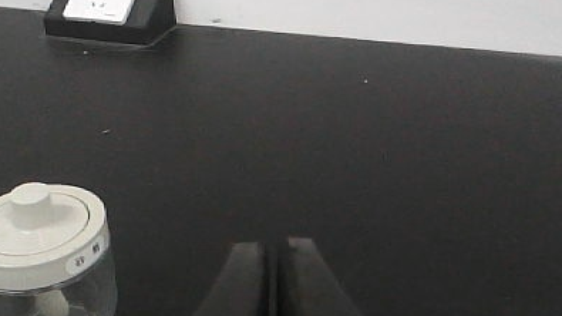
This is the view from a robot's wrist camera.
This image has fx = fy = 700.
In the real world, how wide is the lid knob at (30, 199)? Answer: Approx. 2.1 centimeters.
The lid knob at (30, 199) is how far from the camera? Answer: Approx. 40.0 centimeters.
